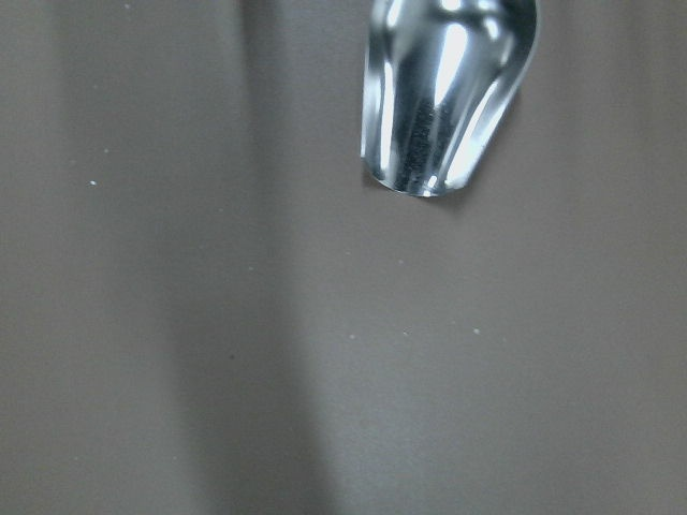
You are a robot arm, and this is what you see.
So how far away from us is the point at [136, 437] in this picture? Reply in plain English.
Maybe 34.5 centimeters.
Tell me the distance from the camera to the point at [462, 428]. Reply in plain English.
The camera is 34.3 centimeters from the point at [462, 428].
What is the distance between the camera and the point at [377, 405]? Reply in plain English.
Maybe 34.2 centimeters.
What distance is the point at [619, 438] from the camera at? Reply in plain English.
34.2 centimeters, roughly.
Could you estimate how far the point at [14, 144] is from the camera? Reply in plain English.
Roughly 33.3 centimeters from the viewpoint.
